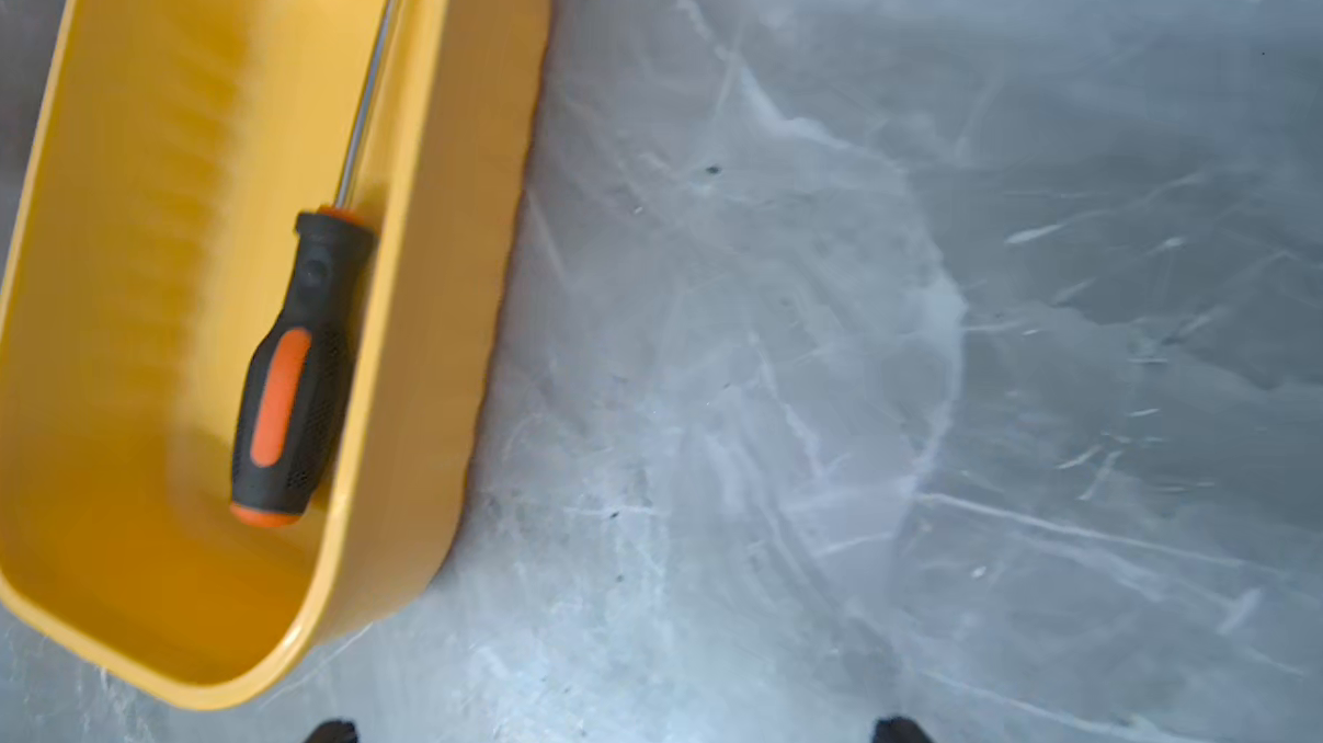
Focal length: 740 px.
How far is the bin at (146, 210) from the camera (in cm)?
24.8
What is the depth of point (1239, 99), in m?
0.166
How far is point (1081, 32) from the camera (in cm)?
18.0
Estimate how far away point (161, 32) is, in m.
0.268
